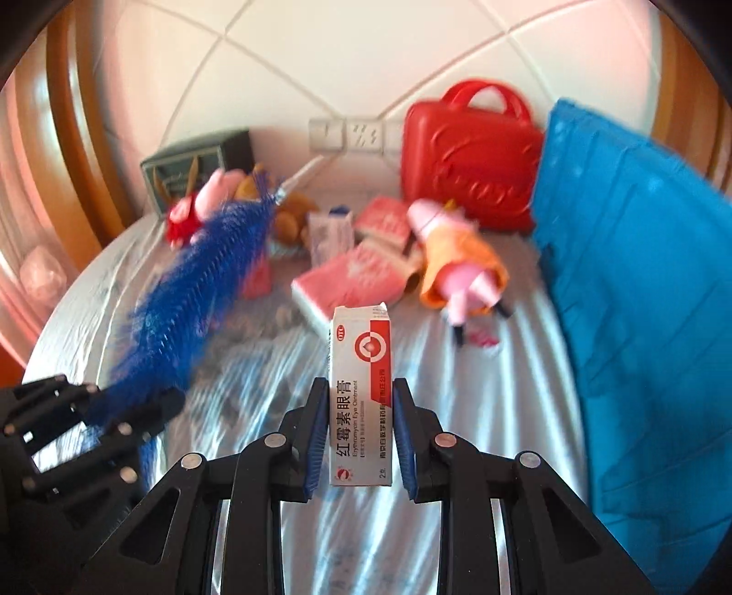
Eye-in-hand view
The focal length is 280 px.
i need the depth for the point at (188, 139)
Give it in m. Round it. 0.55 meters
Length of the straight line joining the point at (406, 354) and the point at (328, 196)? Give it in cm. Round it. 45 centimeters
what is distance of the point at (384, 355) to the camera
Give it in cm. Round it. 11 centimeters
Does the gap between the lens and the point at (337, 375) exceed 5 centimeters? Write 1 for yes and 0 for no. 1
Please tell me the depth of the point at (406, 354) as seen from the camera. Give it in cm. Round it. 33 centimeters
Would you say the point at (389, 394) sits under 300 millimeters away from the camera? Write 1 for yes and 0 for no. 1
